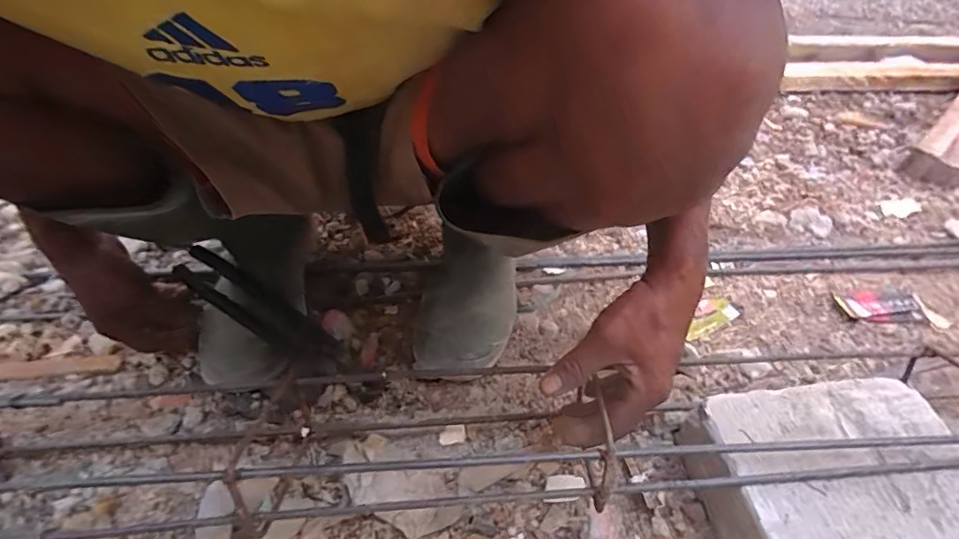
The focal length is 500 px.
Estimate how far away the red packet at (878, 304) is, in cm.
62.5
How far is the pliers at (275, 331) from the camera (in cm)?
51.4
